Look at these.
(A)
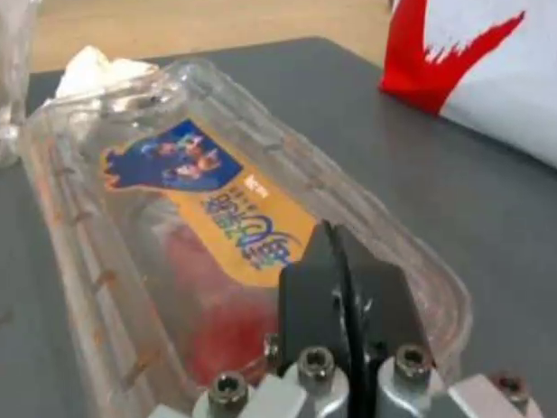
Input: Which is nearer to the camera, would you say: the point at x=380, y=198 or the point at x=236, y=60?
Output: I'd say the point at x=380, y=198.
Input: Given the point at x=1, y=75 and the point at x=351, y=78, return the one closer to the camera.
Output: Pretty sure it's the point at x=1, y=75.
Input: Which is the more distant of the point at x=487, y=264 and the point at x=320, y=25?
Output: The farther one is the point at x=320, y=25.
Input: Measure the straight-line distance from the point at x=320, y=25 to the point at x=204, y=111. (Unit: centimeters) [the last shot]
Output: Best guess: 27.1 cm.
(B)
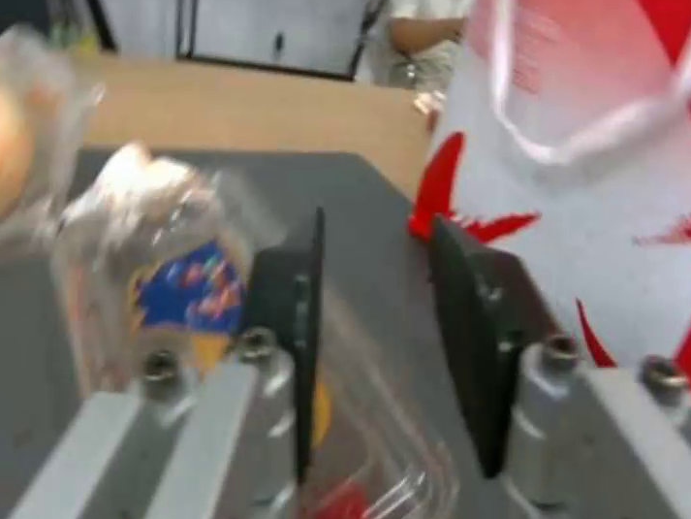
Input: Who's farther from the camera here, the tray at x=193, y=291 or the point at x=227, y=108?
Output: My answer is the point at x=227, y=108.
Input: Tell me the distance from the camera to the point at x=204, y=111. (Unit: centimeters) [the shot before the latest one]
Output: 33.5 cm from the camera.
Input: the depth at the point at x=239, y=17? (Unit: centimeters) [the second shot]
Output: I'd say 290.3 cm.
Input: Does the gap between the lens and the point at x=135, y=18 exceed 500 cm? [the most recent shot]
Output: nope
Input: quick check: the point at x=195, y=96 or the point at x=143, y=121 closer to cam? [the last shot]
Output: Going with the point at x=143, y=121.
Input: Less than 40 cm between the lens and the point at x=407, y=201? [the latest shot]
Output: nope
